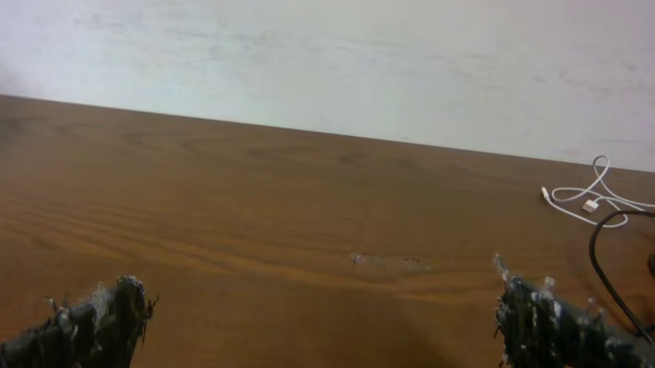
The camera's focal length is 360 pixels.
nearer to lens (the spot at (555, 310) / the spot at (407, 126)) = the spot at (555, 310)
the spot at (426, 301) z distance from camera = 13 in
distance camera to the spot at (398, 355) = 11 in
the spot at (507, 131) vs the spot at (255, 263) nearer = the spot at (255, 263)
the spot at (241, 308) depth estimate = 12 in
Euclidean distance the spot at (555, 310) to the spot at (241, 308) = 10 in
